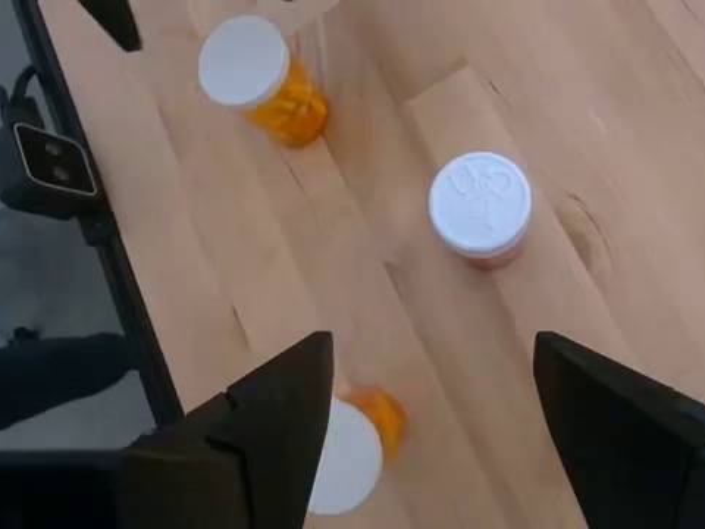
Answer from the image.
Does the width of the bottle at 256,81 exceed 20 mm? Yes or no? Yes.
Any idea how far the white cap at 246,53 is from the bottle at 256,81? Tell me briefly. The distance separating the white cap at 246,53 and the bottle at 256,81 is roughly 15 mm.
longest dimension the bottle at 256,81
Tell me briefly. The overall length of the bottle at 256,81 works out to 74 mm.
